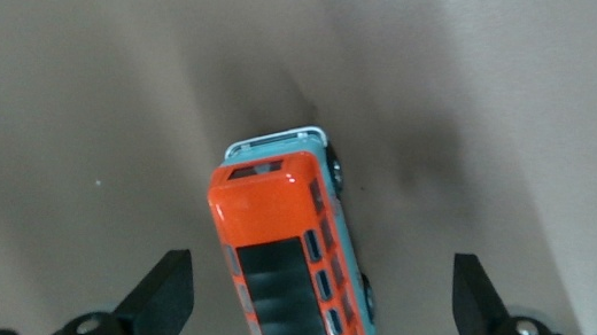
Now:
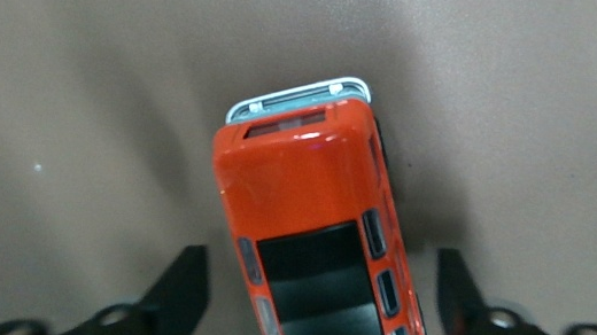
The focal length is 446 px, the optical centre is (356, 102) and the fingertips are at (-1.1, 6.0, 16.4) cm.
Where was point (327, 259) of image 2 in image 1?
[282, 261]
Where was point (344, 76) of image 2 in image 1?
[310, 125]
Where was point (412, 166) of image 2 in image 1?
[364, 189]
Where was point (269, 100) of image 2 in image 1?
[255, 142]
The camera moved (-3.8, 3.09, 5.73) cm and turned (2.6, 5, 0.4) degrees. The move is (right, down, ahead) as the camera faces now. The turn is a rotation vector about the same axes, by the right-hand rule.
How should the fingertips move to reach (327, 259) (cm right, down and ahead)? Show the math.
In image 1: (282, 261)
Lens distortion: small
Corrected for the turn = (282, 261) rotated by (-2.6, -5, -0.4) degrees = (241, 288)
Parallax in x = 241 - 327 = -86 px
Pixels from centre = 241 - 356 = -115 px
Depth = (focal length * move right - pixels from centre * move ahead) / parallax = (446 * (-3.8) - (-115) * 5.73) / (-86) = (-1694.8 - (-658.95)) / (-86) = -1035.85 / (-86) = 12.0 cm
Right of the camera = (x - centre x) * depth / focal length = (327 - 356) * 12.0 / 446 = -0.8 cm
Down from the camera = (y - centre y) * depth / focal length = (259 - 102) * 12.0 / 446 = 4.2 cm
Offset = (right, down, depth) - fingertips = (-0.8, 4.2, 12.0) - (-1.1, 6.0, 16.4) = (0.3, -1.8, -4.4) cm
Between the fingers? no
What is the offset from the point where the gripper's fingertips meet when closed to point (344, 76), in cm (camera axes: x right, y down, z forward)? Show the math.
In image 1: (310, 125)
Lens distortion: small
Corrected for the turn = (310, 125) rotated by (-2.6, -5, -0.4) degrees = (270, 146)
Parallax in x = 270 - 344 = -74 px
Pixels from centre = 270 - 356 = -86 px
Depth = (focal length * move right - pixels from centre * move ahead) / parallax = (446 * (-3.8) - (-86) * 5.73) / (-74) = (-1694.8 - (-492.78)) / (-74) = -1202.02 / (-74) = 16.2 cm
Right of the camera = (x - centre x) * depth / focal length = (344 - 356) * 16.2 / 446 = -0.4 cm
Down from the camera = (y - centre y) * depth / focal length = (76 - 102) * 16.2 / 446 = -0.9 cm
Offset = (right, down, depth) - fingertips = (-0.4, -0.9, 16.2) - (-1.1, 6.0, 16.4) = (0.7, -6.9, -0.2) cm
Between the fingers? no
